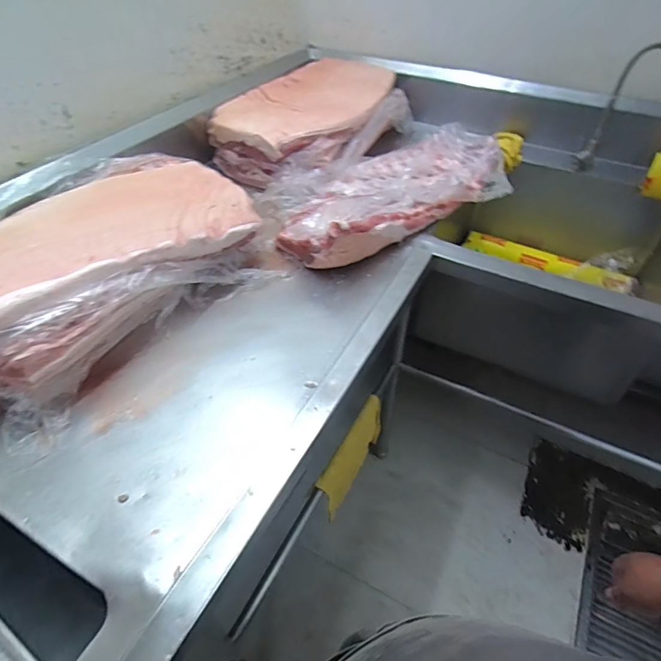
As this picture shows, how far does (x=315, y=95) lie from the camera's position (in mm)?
1141

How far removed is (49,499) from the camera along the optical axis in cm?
54.6

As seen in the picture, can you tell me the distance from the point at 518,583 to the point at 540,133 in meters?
1.270

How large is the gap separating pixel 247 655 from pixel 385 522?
54.9cm

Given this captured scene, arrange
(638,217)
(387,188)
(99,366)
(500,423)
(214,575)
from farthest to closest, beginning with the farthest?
(500,423)
(638,217)
(387,188)
(99,366)
(214,575)

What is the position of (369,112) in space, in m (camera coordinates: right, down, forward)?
(0.098, -0.545, 1.100)

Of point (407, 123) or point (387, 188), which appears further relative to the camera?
point (407, 123)

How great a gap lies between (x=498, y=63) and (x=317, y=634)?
1.596 meters

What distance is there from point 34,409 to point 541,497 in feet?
4.803

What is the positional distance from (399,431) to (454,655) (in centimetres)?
123.3

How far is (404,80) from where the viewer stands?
1.321m

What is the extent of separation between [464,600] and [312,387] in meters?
0.967

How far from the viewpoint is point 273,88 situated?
1.158 metres

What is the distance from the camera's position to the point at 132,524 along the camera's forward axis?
520 millimetres

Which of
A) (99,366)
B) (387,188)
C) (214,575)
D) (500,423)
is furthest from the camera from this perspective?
(500,423)

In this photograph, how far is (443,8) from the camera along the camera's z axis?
1.192 m

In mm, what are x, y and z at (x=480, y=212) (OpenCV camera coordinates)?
(451, -356, 1322)

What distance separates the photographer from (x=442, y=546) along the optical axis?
131.9 cm

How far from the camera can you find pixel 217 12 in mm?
1064

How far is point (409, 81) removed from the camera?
52.08 inches

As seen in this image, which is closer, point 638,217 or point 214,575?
point 214,575

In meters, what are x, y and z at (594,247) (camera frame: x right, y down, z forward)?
(0.777, -0.244, 1.294)

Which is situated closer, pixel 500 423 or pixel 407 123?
pixel 407 123
